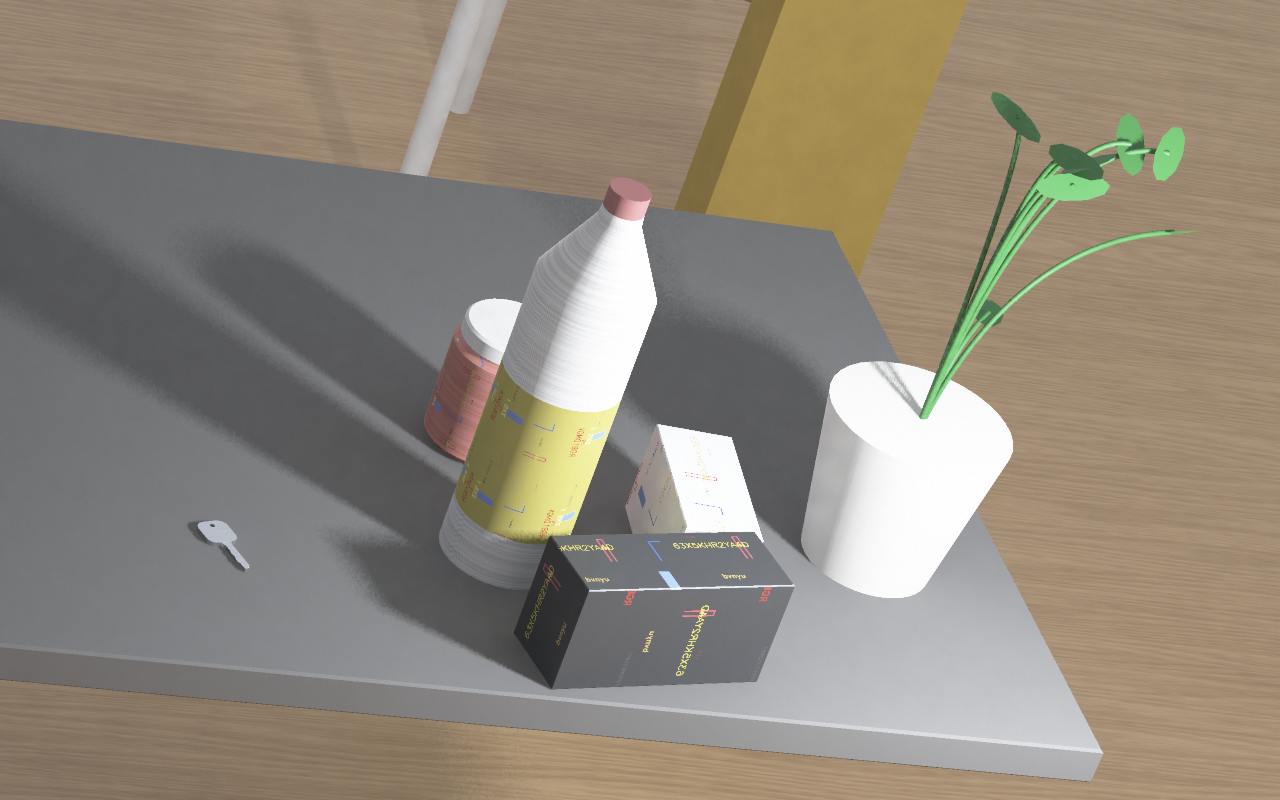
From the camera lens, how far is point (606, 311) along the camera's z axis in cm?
376.9

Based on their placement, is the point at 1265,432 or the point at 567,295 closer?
the point at 567,295

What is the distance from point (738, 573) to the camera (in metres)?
3.832

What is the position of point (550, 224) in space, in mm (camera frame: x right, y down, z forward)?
(-71, -139, 4344)

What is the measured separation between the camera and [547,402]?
12.486 feet

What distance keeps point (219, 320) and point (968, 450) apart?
56.2cm

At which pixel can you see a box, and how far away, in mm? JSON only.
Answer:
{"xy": [653, 609], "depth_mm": 3793}

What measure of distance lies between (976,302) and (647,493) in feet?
0.903

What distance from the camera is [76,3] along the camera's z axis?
19.471 feet

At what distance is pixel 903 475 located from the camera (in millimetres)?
3955

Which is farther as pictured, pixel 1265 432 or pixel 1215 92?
pixel 1215 92

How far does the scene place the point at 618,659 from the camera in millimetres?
3807

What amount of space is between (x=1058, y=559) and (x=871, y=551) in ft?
5.324

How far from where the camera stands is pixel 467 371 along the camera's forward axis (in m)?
3.970

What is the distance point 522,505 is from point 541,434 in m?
0.060

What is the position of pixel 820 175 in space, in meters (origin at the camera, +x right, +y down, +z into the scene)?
(0.171, -0.213, 5.217)

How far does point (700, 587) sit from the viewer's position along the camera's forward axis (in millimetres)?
3802

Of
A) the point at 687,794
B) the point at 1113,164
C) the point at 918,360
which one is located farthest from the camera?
the point at 1113,164
